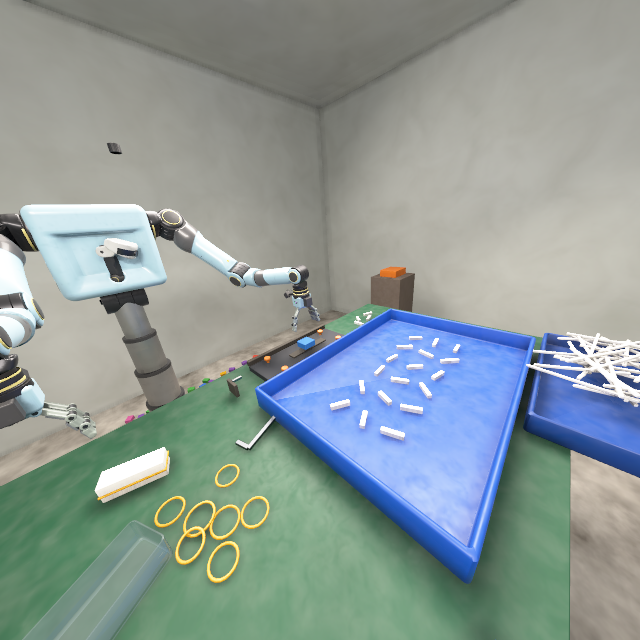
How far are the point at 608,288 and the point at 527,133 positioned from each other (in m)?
1.264

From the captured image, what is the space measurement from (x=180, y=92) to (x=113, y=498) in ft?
8.660

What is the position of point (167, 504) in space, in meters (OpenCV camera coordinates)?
(-0.337, 0.408, 0.512)

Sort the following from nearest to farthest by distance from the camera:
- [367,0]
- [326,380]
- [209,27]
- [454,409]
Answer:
[454,409]
[326,380]
[367,0]
[209,27]

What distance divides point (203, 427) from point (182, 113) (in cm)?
242.7

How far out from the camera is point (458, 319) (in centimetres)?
243.7

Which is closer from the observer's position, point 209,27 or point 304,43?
point 209,27

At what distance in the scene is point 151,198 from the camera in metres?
1.843

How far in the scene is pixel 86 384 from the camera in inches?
71.02

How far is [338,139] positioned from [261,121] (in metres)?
0.905

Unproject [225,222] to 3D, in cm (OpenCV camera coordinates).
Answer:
(-93.2, -96.2, 228.3)

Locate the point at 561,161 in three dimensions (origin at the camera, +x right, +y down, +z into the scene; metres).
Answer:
(1.693, -1.111, 1.622)

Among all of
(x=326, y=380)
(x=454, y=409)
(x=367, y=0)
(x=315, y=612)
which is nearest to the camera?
(x=315, y=612)

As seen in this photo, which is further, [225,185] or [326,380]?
[225,185]

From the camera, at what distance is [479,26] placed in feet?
5.520

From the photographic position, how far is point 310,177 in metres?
2.890

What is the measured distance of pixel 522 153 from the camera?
1738 mm

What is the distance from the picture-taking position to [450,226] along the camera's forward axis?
221.4cm

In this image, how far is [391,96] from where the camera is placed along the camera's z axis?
2.205 meters

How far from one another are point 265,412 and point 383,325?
2.529 feet

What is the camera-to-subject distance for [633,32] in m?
1.297

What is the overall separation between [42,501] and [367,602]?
743mm

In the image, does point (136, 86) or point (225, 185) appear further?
point (225, 185)
